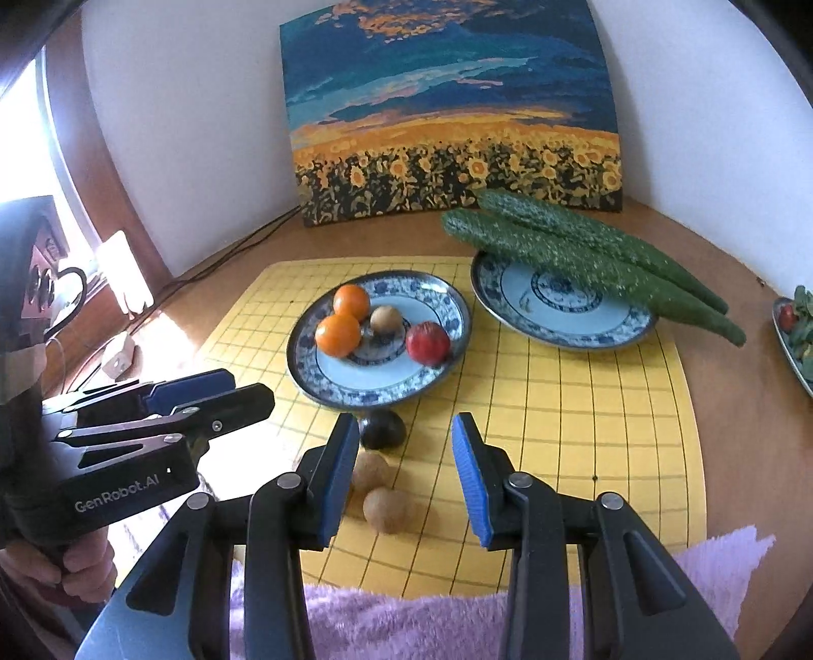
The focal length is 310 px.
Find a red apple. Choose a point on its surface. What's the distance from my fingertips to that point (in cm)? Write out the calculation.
Where the fingertips would meet: at (410, 426), depth ~ 12.9 cm
Red apple: at (427, 340), depth ~ 20.2 cm
Forward = object depth - fingertip depth = 20.2 - 12.9 = 7.3 cm
Right of the fingertips ~ 1.2 cm
Down from the fingertips ~ -3.7 cm
Total distance = sqrt(forward**2 + right**2 + down**2) = sqrt(7.3**2 + 1.2**2 + (-3.7)**2) = 8.3 cm
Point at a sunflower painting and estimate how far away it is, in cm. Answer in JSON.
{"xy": [416, 104], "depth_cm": 33.8}
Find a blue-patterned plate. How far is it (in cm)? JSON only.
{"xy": [543, 305], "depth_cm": 23.9}
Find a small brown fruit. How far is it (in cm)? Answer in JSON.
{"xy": [385, 507], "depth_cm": 14.1}
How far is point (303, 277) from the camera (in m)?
0.346
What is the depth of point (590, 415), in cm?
17.3
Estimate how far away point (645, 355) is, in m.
0.190
